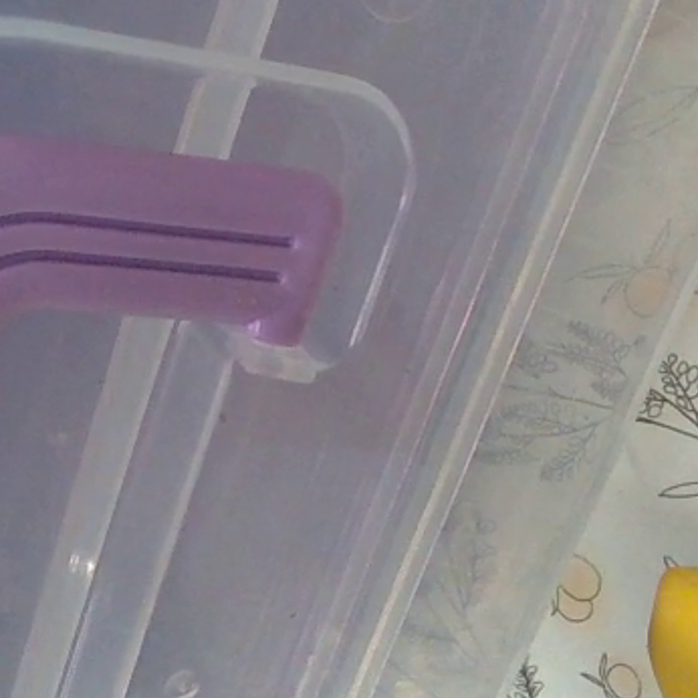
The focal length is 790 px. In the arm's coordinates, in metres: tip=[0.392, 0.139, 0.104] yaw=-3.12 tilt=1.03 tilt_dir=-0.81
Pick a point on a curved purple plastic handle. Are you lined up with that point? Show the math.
Curved purple plastic handle: pixel (41, 263)
Where the gripper would land if lowered vertically: (638, 566)
Offset right in the image: about -0.009 m
Offset up in the image: about 0.039 m
Image right, in the arm's axes = (cos(yaw), sin(yaw)) = (cos(-3.12), sin(-3.12)) = (-1.000, -0.022)
Image up, in the arm's axes = (-sin(yaw), cos(yaw)) = (0.022, -1.000)
Move = offset right * image right + offset up * image up = -0.009 * (-1.000, -0.022) + 0.039 * (0.022, -1.000) = (0.010, -0.039) m
Goal = tip + move = (0.392, 0.139) + (0.010, -0.039) = (0.402, 0.100) m
Length of the move = sqrt(0.010^2 + (-0.039)^2) = 0.040 m
Lined up (within 0.02 m)? 0.040 >= 0.02, so no
